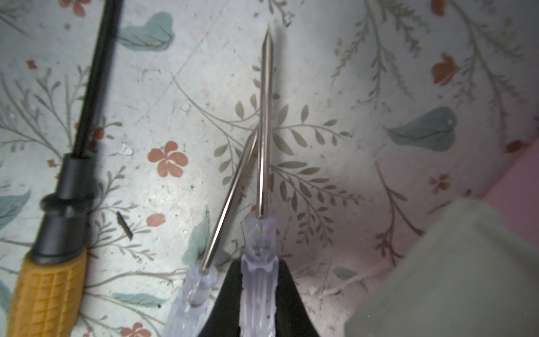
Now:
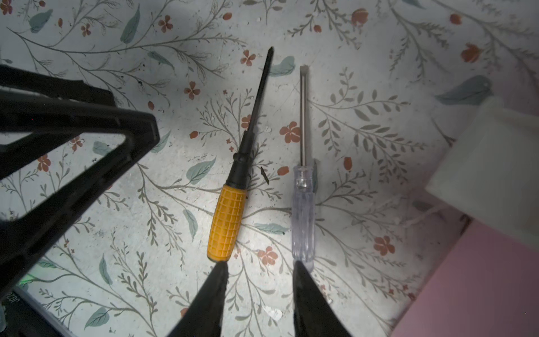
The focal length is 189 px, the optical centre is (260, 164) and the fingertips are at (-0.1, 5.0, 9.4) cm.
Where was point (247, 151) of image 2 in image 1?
[74, 194]
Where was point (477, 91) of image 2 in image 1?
[438, 130]
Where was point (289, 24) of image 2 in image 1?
out of view
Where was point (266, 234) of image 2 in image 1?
[132, 307]
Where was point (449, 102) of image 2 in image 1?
[402, 140]
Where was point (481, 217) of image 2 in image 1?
out of view
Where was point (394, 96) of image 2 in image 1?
[332, 120]
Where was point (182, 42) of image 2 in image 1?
out of view
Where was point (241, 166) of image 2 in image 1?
[61, 223]
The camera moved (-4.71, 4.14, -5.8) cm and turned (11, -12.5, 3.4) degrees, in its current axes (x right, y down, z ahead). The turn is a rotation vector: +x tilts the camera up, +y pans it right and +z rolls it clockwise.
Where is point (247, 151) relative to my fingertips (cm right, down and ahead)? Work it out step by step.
Same point in image 1: (74, 194)
Lens distortion: small
Without the rotation = (74, 194) rotated by (-11, 12.5, -3.4) degrees = (138, 233)
Disparity in x = 138 - 247 = -109 px
Pixels from centre = 138 - 260 = -122 px
Depth = (focal length * move right - pixels from centre * move ahead) / disparity = (189 * (-4.71) - (-122) * (-5.8)) / (-109) = (-890.19 - 707.6) / (-109) = -1597.79 / (-109) = 14.7 cm
Right of the camera = (x - centre x) * depth / focal length = (247 - 260) * 14.7 / 189 = -1.0 cm
Down from the camera = (y - centre y) * depth / focal length = (151 - 164) * 14.7 / 189 = -1.0 cm
From the fingertips = (right, down, depth) - fingertips = (-1.0, -1.0, 14.7) - (-0.1, 5.0, 9.4) = (-0.9, -6.0, 5.3) cm
Between the fingers? no
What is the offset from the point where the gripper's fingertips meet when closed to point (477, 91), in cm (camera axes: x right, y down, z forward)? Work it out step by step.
Same point in image 1: (438, 130)
Lens distortion: small
Without the rotation = (438, 130) rotated by (-11, 12.5, -3.4) degrees = (529, 148)
Disparity in y = 148 - 91 = 57 px
Pixels from centre = 148 - 164 = -16 px
Depth = (focal length * move down - pixels from centre * move ahead) / disparity = (189 * 4.14 - (-16) * (-5.8)) / 57 = (782.46 - 92.8) / 57 = 689.66 / 57 = 12.1 cm
Right of the camera: about 14.0 cm
Down from the camera: about -4.4 cm
From the fingertips = (right, down, depth) - fingertips = (14.0, -4.4, 12.1) - (-0.1, 5.0, 9.4) = (14.1, -9.4, 2.7) cm
Between the fingers? no
